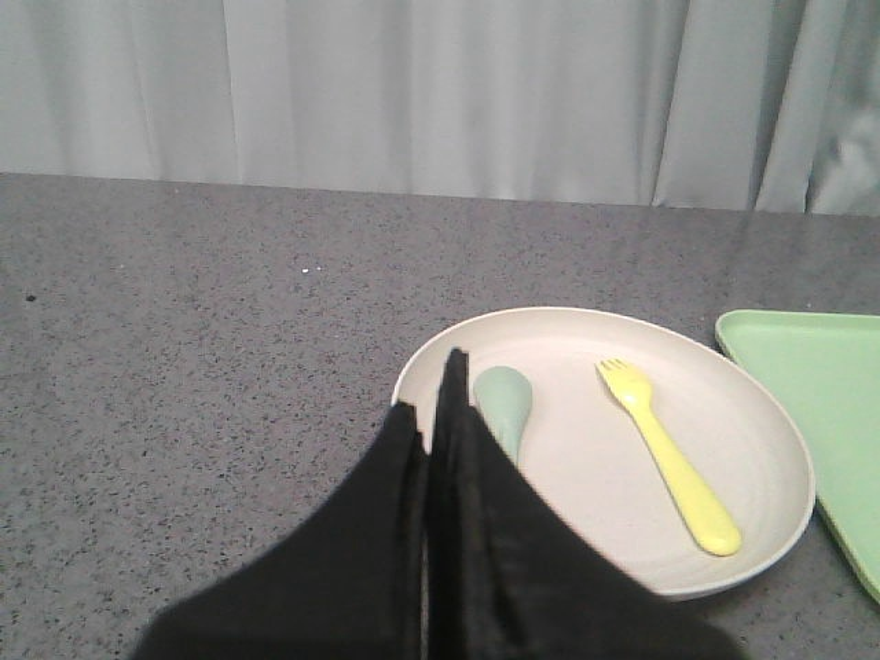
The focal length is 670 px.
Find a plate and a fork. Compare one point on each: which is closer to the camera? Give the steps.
Plate: at (585, 459), depth: about 38.8 cm
Fork: at (710, 523), depth: about 34.0 cm
Depths: 34.0 < 38.8
Closer to the camera: fork
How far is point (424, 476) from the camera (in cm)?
11.1
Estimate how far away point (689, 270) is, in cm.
60.6
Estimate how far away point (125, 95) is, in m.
0.68
